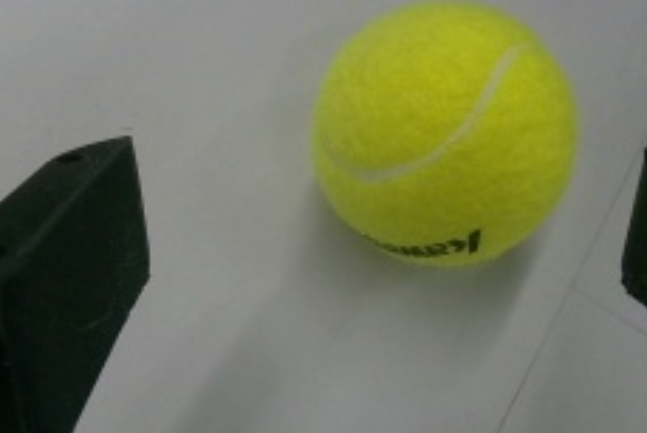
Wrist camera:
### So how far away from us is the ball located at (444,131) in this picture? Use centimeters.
12.9 centimeters

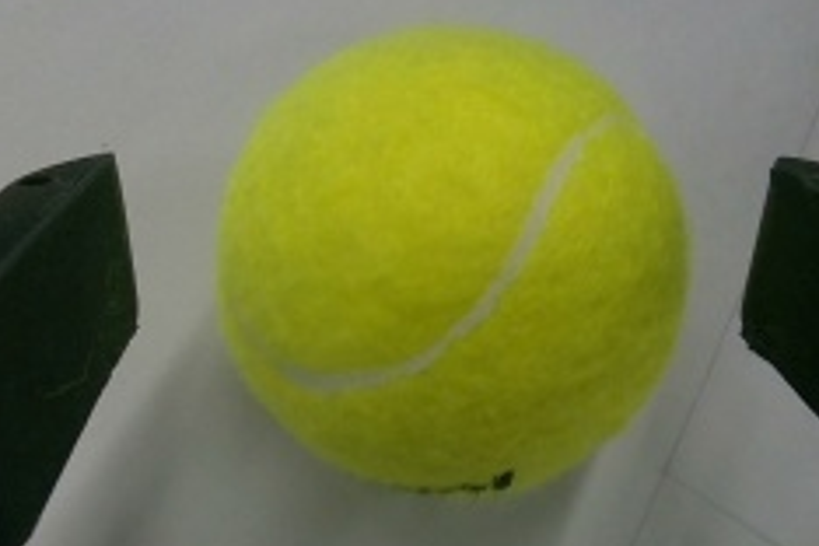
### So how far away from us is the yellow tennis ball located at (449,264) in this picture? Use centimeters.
8.0 centimeters

